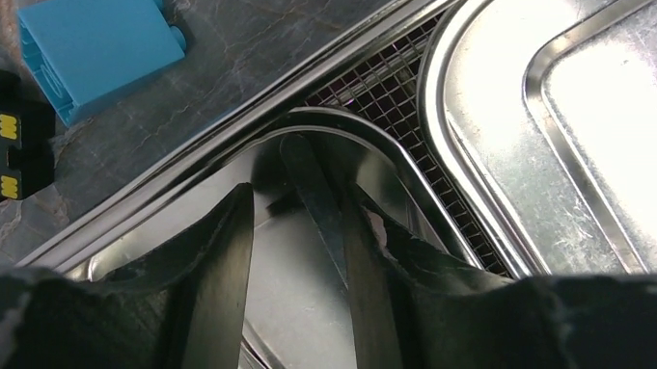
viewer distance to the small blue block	12.9 centimeters
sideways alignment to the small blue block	left by 6.0 centimeters
